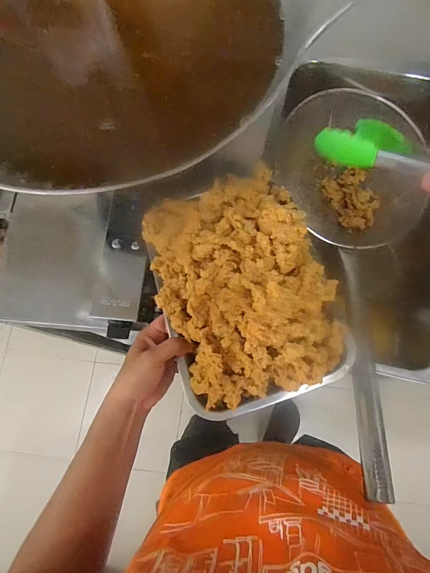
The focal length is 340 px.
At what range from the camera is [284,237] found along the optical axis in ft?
1.237

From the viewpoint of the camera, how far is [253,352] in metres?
0.381

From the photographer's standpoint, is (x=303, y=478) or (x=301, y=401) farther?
(x=301, y=401)

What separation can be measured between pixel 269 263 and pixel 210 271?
68 mm

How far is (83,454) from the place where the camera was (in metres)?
0.396

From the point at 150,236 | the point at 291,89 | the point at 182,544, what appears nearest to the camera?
the point at 182,544

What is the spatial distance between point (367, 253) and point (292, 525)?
433mm

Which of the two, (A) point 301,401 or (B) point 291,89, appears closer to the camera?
(B) point 291,89

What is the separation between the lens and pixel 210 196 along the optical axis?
16.78 inches

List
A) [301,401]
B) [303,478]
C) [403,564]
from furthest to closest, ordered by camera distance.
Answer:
[301,401] → [303,478] → [403,564]

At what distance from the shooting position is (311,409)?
53.21 inches

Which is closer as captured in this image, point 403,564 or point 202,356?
point 403,564

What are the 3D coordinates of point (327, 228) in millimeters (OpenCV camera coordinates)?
(222, -113, 648)

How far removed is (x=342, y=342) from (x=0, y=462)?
1.791 metres

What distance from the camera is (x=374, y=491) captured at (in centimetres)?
35.0

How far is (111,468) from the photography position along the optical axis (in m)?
0.399

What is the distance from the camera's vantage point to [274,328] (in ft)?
1.215

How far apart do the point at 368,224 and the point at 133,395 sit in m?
0.513

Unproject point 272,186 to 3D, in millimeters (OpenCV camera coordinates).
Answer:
(86, -144, 496)

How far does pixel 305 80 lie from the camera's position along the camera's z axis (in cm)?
59.8

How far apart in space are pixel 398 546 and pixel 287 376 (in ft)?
0.598

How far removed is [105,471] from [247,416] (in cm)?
109.2

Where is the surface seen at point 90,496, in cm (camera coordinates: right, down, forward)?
(-13.4, 23.2, 38.6)
